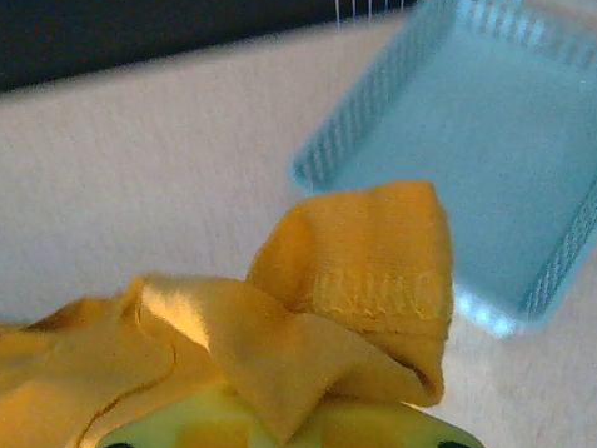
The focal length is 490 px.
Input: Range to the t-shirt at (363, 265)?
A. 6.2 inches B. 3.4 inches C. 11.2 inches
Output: B
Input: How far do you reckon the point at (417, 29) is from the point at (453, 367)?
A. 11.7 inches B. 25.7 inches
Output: A
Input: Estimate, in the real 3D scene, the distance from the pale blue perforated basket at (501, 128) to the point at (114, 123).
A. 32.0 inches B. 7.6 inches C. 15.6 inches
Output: C
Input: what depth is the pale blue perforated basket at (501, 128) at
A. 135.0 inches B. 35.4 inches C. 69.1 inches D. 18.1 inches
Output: D
